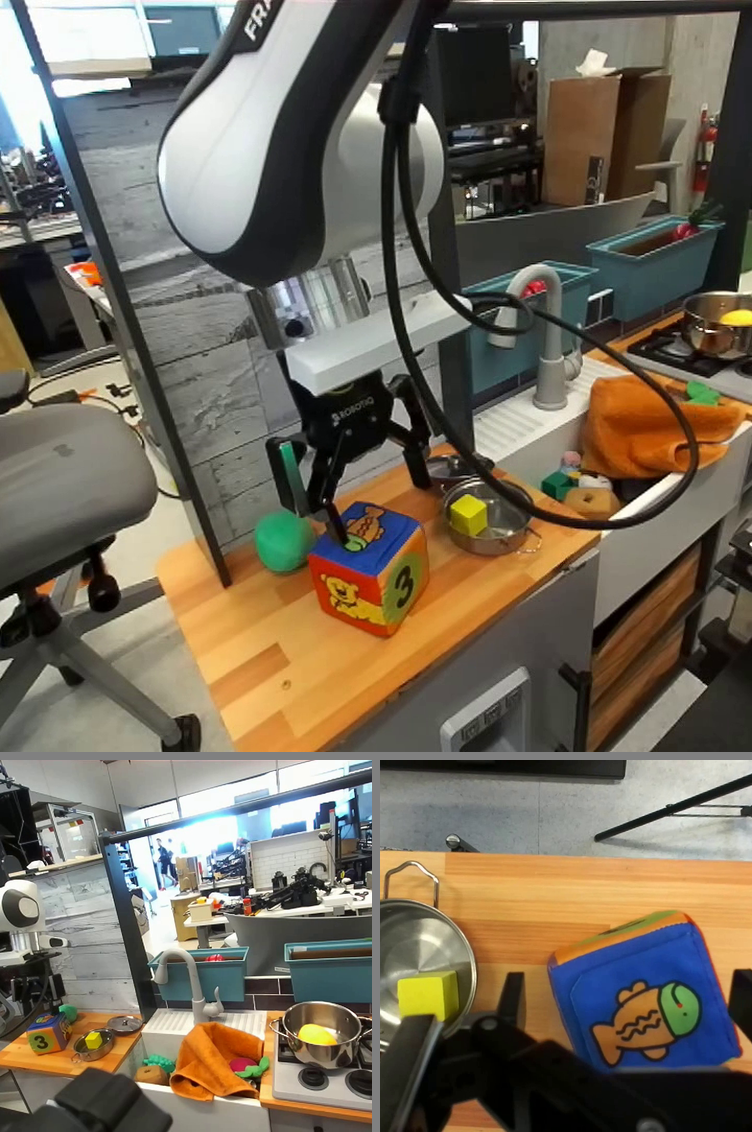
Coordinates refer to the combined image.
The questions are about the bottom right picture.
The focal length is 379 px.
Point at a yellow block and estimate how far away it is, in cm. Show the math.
Location: (424, 994)
Edges: (398, 999), (459, 994)
Size in the image = sqrt((459 - 398)^2 + (999 - 994)^2) = 61 px
Actual size ≈ 4.1 cm
Depth = focal length * actual size / size in the image = 379 * 4.1 / 61 = 25.5 cm
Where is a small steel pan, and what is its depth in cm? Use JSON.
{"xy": [393, 931], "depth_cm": 27.4}
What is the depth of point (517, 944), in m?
0.276
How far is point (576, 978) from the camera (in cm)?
20.1
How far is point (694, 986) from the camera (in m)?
0.194
